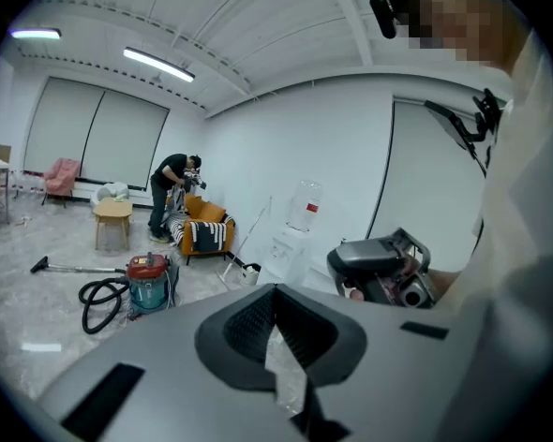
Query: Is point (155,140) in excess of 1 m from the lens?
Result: Yes.
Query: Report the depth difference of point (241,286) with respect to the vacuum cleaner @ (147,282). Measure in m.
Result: 0.88
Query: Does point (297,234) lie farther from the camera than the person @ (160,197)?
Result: No.
